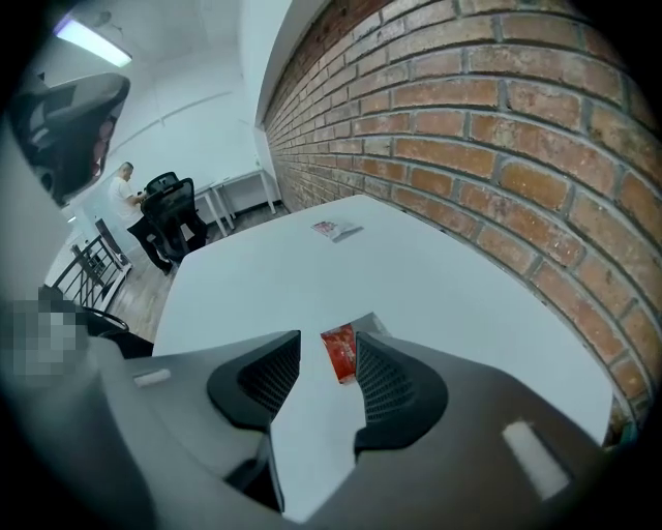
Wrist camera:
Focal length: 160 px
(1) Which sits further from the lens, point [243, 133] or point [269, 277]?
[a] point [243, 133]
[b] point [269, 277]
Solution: a
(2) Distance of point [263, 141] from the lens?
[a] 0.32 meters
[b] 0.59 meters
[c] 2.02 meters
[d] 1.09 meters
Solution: c
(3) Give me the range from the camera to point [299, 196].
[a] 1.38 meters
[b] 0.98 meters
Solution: a
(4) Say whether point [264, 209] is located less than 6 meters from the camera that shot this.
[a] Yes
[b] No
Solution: a
